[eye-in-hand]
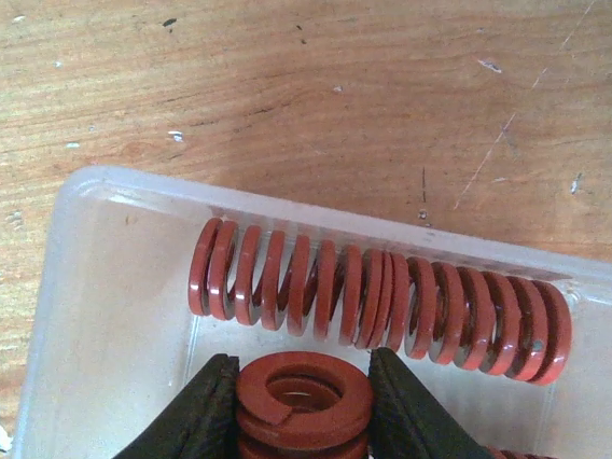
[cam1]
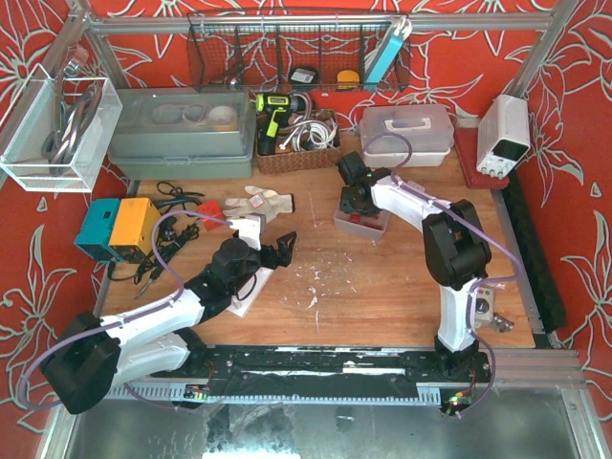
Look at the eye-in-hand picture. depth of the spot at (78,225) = 0.076 m.
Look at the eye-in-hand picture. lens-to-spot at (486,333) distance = 0.109 m.
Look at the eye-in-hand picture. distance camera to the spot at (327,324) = 0.109 m.
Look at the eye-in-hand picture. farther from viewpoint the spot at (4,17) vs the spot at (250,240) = The spot at (4,17).
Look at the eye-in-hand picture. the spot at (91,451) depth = 0.095 m.
